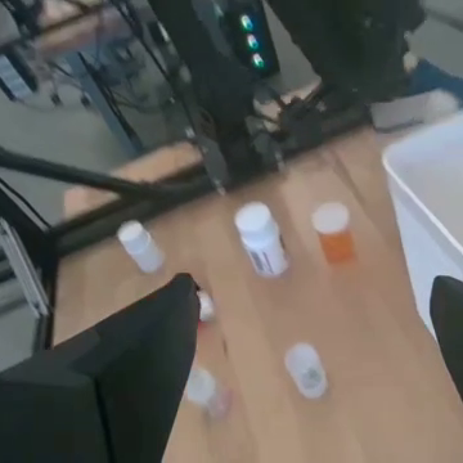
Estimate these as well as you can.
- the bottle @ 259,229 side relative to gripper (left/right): left
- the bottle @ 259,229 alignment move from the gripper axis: left 1 inch, down 5 inches
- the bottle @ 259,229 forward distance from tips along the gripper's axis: 15 inches
